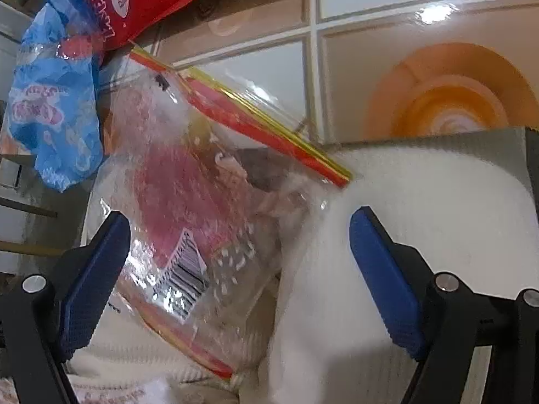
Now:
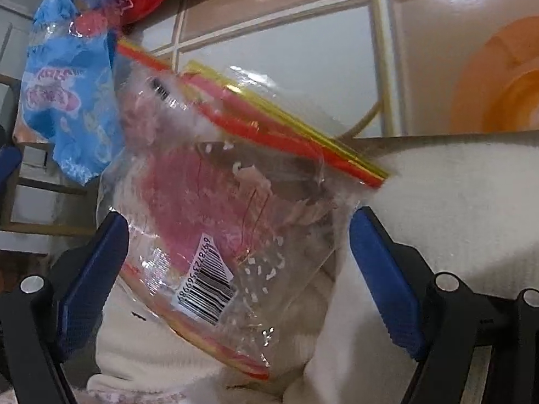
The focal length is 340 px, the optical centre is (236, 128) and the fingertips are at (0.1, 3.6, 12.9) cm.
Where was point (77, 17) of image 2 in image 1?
[64, 41]
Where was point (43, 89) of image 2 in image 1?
[30, 104]
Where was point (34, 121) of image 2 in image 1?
[19, 133]
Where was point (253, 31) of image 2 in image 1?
[214, 60]
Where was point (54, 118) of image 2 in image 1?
[37, 132]
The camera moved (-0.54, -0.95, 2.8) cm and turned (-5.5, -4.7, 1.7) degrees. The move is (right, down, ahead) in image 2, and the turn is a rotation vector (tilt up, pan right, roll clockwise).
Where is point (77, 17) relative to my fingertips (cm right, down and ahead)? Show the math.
In image 1: (64, 41)
Lens distortion: too large to triangulate
Depth by eye ≈ 22.0 cm
Right of the camera ≈ -11.6 cm
Down from the camera ≈ -8.2 cm
From the fingertips = (right, down, depth) - fingertips = (-11.6, -8.2, 22.0) - (0.1, 3.6, 12.9) = (-11.7, -11.8, 9.1) cm
Would closing now pinch that exact spot? no
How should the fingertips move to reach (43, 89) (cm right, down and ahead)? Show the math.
In image 1: (30, 104)
Lens distortion: too large to triangulate
Depth by eye ≈ 22.8 cm
Right of the camera ≈ -14.7 cm
Down from the camera ≈ -3.0 cm
From the fingertips = (right, down, depth) - fingertips = (-14.7, -3.0, 22.8) - (0.1, 3.6, 12.9) = (-14.8, -6.6, 9.9) cm
Would closing now pinch that exact spot? no
